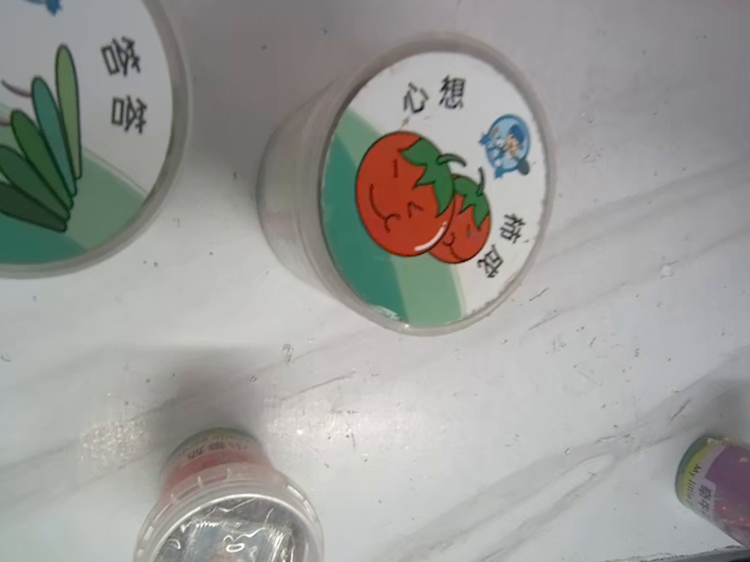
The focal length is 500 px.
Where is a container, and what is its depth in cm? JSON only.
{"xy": [409, 166], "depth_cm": 14.5}
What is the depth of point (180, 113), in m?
0.12
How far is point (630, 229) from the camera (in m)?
0.28
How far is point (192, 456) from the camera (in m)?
0.21
